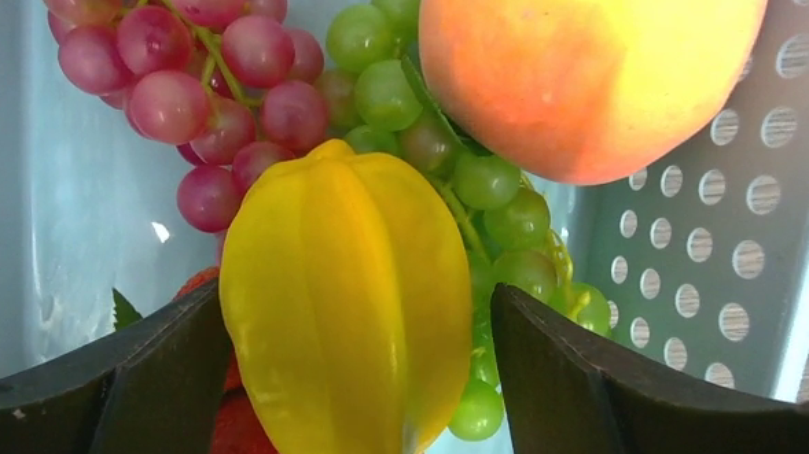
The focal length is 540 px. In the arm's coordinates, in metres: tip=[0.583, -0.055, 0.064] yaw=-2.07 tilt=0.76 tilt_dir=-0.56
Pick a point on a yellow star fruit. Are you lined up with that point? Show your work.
Yellow star fruit: pixel (335, 243)
Spot straight below the gripper: (361, 291)
Error right in the image ~ -0.007 m
Error up in the image ~ 0.021 m
Image right, in the arm's axes = (cos(yaw), sin(yaw)) = (cos(-2.07), sin(-2.07)) = (-0.479, -0.878)
Image up, in the arm's axes = (-sin(yaw), cos(yaw)) = (0.878, -0.479)
Move = error right * image right + error up * image up = -0.007 * (-0.479, -0.878) + 0.021 * (0.878, -0.479) = (0.022, -0.004) m
Goal = tip + move = (0.583, -0.055) + (0.022, -0.004) = (0.605, -0.059) m
Length of the move = sqrt(0.022**2 + (-0.004)**2) = 0.022 m
Lined up (within 0.02 m)? 0.022 >= 0.02, so no
